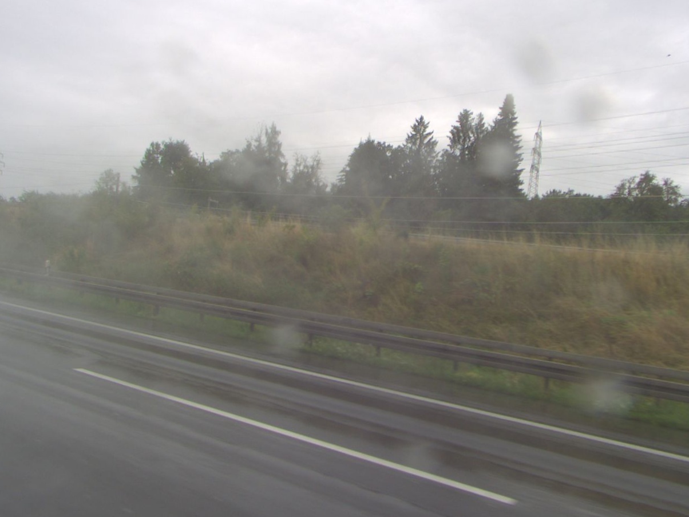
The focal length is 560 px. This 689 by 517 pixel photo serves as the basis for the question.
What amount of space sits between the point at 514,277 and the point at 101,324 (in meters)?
12.5

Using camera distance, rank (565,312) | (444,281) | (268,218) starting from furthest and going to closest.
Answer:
1. (268,218)
2. (444,281)
3. (565,312)

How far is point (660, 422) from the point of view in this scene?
966cm

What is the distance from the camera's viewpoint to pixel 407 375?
12.2 metres

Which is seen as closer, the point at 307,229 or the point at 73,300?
the point at 73,300

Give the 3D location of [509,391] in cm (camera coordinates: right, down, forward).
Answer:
(326, 254, 1105)

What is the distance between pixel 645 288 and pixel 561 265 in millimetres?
2753

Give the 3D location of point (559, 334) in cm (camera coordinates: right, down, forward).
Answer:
(577, 197, 1501)

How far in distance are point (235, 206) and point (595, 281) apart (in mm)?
16787

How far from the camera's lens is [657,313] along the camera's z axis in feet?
46.5

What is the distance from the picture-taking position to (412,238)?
22311 mm

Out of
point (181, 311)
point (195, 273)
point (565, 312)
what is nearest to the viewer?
point (565, 312)

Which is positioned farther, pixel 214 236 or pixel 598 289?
pixel 214 236

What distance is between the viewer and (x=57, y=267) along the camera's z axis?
84.0ft

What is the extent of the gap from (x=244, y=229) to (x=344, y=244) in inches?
238

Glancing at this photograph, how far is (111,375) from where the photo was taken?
7.29 metres

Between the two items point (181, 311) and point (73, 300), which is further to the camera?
point (73, 300)

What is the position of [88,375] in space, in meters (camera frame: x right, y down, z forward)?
(-3.40, 1.49, 7.47)

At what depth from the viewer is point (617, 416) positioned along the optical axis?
10.0 m

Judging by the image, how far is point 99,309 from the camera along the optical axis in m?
18.1

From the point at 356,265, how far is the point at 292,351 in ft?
25.0

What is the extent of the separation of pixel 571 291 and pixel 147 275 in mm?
16177

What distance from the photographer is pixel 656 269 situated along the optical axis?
16.6 metres
